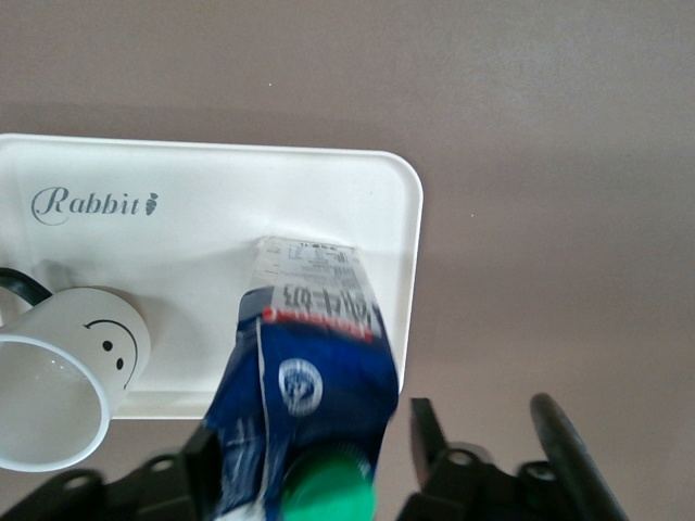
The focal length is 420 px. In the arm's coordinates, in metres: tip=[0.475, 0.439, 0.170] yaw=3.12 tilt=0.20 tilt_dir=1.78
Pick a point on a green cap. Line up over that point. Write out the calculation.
Green cap: at (329, 487)
Spot straight below the gripper: (322, 415)
Offset right in the picture: about 0.002 m
Offset up in the picture: about -0.006 m
Picture right, in the arm's axes = (cos(yaw), sin(yaw)) = (cos(3.12), sin(3.12)) = (-1.000, 0.022)
Picture up, in the arm's axes = (-sin(yaw), cos(yaw)) = (-0.022, -1.000)
Move = offset right * picture right + offset up * picture up = 0.002 * (-1.000, 0.022) + (-0.006) * (-0.022, -1.000) = (-0.002, 0.006) m
Target = tip + move = (0.475, 0.439) + (-0.002, 0.006) = (0.473, 0.445) m
Distance to move = sqrt((-0.002)^2 + 0.006^2) = 0.006 m
Already lined up (within 0.02 m)? 0.006 < 0.02, so yes
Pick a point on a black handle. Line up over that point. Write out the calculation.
Black handle: at (13, 279)
Spot straight below the gripper: (322, 415)
Offset right in the picture: about -0.216 m
Offset up in the picture: about 0.008 m
Picture right, in the arm's axes = (cos(yaw), sin(yaw)) = (cos(3.12), sin(3.12)) = (-1.000, 0.022)
Picture up, in the arm's axes = (-sin(yaw), cos(yaw)) = (-0.022, -1.000)
Move = offset right * picture right + offset up * picture up = -0.216 * (-1.000, 0.022) + 0.008 * (-0.022, -1.000) = (0.216, -0.013) m
Target = tip + move = (0.475, 0.439) + (0.216, -0.013) = (0.691, 0.426) m
Distance to move = sqrt(0.216^2 + (-0.013)^2) = 0.216 m
Already lined up (within 0.02 m)? 0.216 >= 0.02, so no
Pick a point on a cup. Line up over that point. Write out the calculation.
Cup: at (76, 352)
Spot straight below the gripper: (322, 415)
Offset right in the picture: about -0.144 m
Offset up in the picture: about -0.015 m (measured parallel to the ground, though from here the point appears above the landing spot)
Picture right, in the arm's axes = (cos(yaw), sin(yaw)) = (cos(3.12), sin(3.12)) = (-1.000, 0.022)
Picture up, in the arm's axes = (-sin(yaw), cos(yaw)) = (-0.022, -1.000)
Move = offset right * picture right + offset up * picture up = -0.144 * (-1.000, 0.022) + (-0.015) * (-0.022, -1.000) = (0.144, 0.012) m
Target = tip + move = (0.475, 0.439) + (0.144, 0.012) = (0.619, 0.451) m
Distance to move = sqrt(0.144^2 + 0.012^2) = 0.144 m
Already lined up (within 0.02 m)? 0.144 >= 0.02, so no
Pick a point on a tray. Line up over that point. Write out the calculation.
Tray: at (155, 221)
Spot straight below the gripper: (322, 415)
Offset right in the picture: about -0.121 m
Offset up in the picture: about 0.043 m
Picture right, in the arm's axes = (cos(yaw), sin(yaw)) = (cos(3.12), sin(3.12)) = (-1.000, 0.022)
Picture up, in the arm's axes = (-sin(yaw), cos(yaw)) = (-0.022, -1.000)
Move = offset right * picture right + offset up * picture up = -0.121 * (-1.000, 0.022) + 0.043 * (-0.022, -1.000) = (0.120, -0.046) m
Target = tip + move = (0.475, 0.439) + (0.120, -0.046) = (0.595, 0.393) m
Distance to move = sqrt(0.120^2 + (-0.046)^2) = 0.129 m
Already lined up (within 0.02 m)? 0.129 >= 0.02, so no
